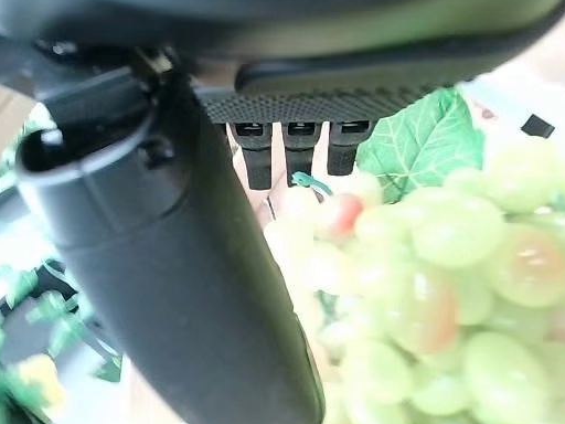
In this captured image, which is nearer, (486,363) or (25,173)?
(25,173)

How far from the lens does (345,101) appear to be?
80mm

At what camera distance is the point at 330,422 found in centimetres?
16.3

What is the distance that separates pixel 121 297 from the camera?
61 mm

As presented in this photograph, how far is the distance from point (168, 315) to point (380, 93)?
0.060 meters

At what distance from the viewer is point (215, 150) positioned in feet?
0.205

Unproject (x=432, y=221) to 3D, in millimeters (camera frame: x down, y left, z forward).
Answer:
(4, -57, 131)

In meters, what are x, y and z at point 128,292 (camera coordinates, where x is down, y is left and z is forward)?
(0.015, 0.029, 0.061)

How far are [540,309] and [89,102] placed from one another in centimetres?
15.6

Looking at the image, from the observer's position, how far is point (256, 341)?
7.6cm

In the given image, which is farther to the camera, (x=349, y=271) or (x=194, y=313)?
(x=349, y=271)

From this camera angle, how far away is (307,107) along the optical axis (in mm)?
83

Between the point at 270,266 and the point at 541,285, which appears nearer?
the point at 270,266

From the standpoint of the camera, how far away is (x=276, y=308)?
79 millimetres

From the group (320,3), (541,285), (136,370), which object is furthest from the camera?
(541,285)

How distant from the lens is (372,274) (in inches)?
5.68

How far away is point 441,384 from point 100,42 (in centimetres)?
15.5

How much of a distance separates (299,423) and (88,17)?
108mm

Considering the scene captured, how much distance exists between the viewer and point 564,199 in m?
0.134

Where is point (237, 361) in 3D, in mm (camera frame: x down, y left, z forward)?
(34, 10, 76)

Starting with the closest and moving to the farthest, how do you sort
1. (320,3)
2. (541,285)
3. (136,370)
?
(320,3)
(136,370)
(541,285)
